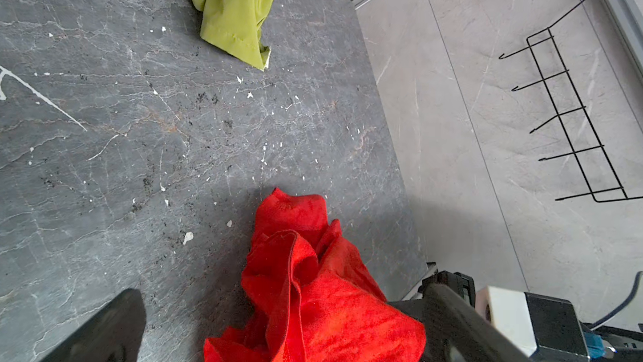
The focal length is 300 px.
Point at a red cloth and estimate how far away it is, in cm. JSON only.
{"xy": [323, 354], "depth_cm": 21.7}
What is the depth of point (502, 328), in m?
0.174
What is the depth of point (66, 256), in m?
0.218
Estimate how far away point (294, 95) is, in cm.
50.7
